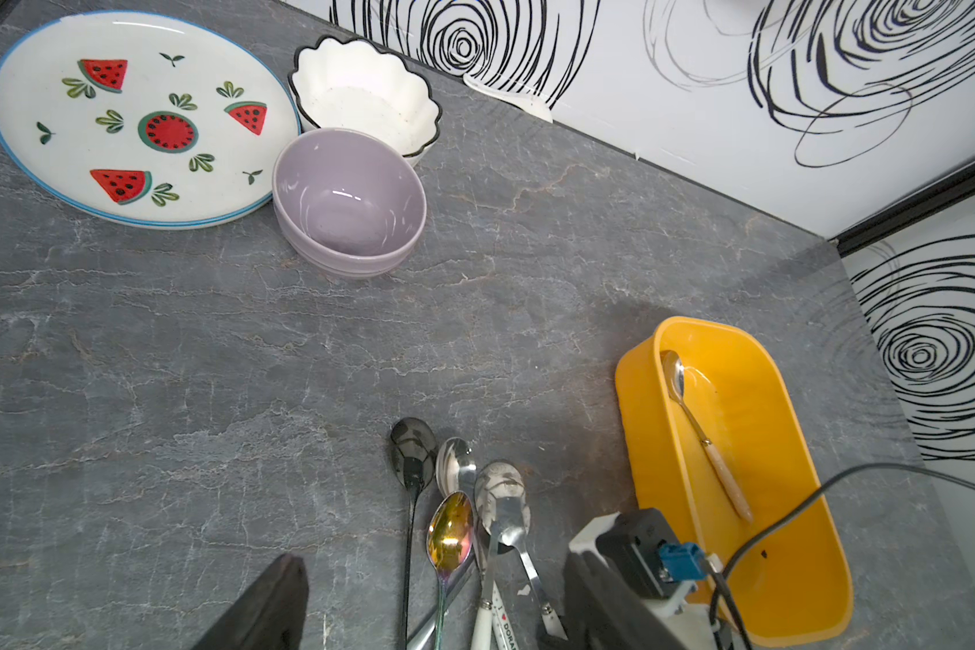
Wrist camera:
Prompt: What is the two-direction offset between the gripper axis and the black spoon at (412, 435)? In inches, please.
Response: In the gripper's frame, pointing the fingers straight at the black spoon at (412, 435) calls for a shift of 0.7 inches to the left and 4.1 inches down.

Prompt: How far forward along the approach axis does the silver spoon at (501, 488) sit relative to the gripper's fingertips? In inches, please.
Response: Ignoring sideways offset, the silver spoon at (501, 488) is ahead of the fingertips along the gripper's pointing direction by 6.5 inches.

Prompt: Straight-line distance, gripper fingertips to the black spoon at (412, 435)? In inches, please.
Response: Measured from the fingertips, the black spoon at (412, 435) is 8.2 inches away.

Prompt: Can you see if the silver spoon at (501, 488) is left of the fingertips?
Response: No.

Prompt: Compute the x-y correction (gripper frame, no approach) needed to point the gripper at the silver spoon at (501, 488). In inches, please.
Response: To center the silver spoon at (501, 488) on the tool axis, the gripper moves 2.1 inches to the right and 5.6 inches down.

